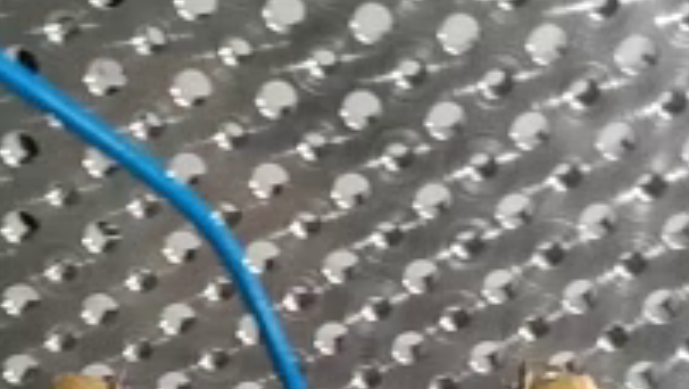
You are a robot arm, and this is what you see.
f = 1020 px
How far is the spot at [639, 18] from the spot at [291, 298]? In centimeters, please. -> 10.5
How far would I have to move to get from the spot at [335, 73] to the spot at [622, 100] in a straight line? In centimeters, please. -> 6.6
Work out how far the spot at [86, 189] is from the spot at [404, 243]. In centimeters, please. -> 7.8
Work out how far the spot at [622, 100] is from the camera's viewpoint. In centimeters, please. -> 24.1
the camera and the spot at [291, 298] more than 11 centimetres apart? -> Yes
Could you estimate how far the spot at [639, 18] is from the camera? In centimeters, please. -> 23.5
I want to know how far the spot at [335, 73] is from the camera. In centimeters, please. -> 23.9
